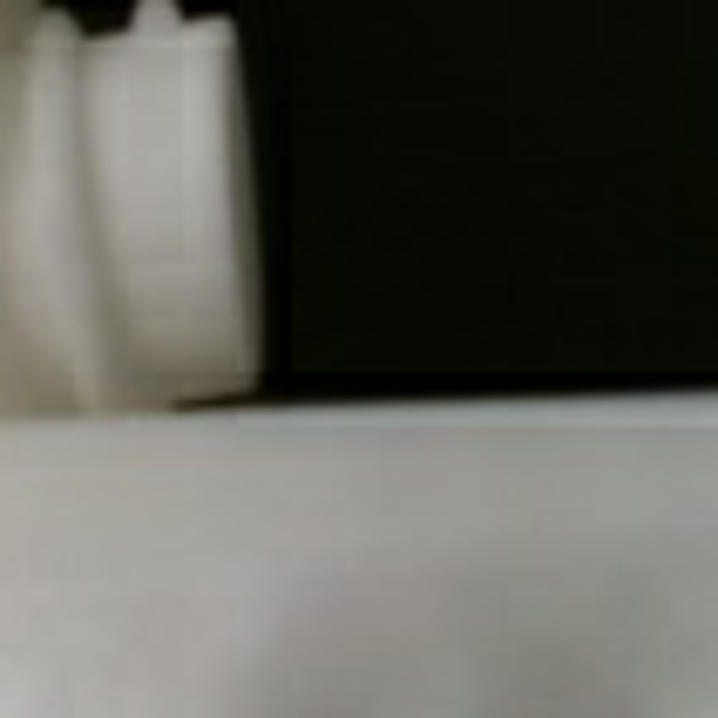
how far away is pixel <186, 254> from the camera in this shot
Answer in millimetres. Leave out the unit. 100
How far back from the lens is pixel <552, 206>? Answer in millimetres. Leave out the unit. 137
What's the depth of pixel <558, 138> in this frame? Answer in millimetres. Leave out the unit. 135
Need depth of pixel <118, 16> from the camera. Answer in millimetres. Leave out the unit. 131
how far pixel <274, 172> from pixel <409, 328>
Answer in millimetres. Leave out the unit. 21
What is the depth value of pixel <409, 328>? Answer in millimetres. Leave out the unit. 140
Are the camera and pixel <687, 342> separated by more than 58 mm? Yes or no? yes
